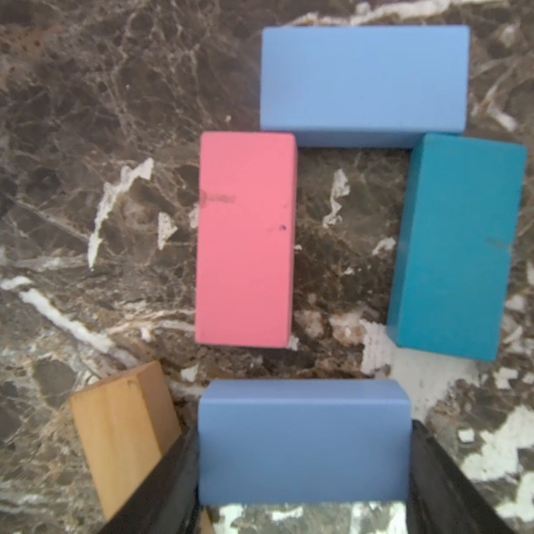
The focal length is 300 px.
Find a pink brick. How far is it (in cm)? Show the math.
Pixel: (248, 163)
Edges: (198, 238), (293, 240)
Span in pixels = √((293 − 198)² + (240 − 238)²) = 95 px
True span ≈ 2.9 cm
Depth = focal length × true span ÷ span in pixels = 300 × 2.9 ÷ 95 = 9.2 cm
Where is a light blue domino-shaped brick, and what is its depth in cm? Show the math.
Pixel: (370, 86)
Edges: (261, 86), (467, 86)
Span in pixels = 467 − 261 = 206 px
True span ≈ 6.0 cm
Depth = focal length × true span ÷ span in pixels = 300 × 6.0 ÷ 206 = 8.7 cm
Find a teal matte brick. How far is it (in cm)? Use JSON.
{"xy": [465, 176], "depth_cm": 8.7}
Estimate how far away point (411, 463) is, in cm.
8.5
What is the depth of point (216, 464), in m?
0.085
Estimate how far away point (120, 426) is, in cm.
9.4
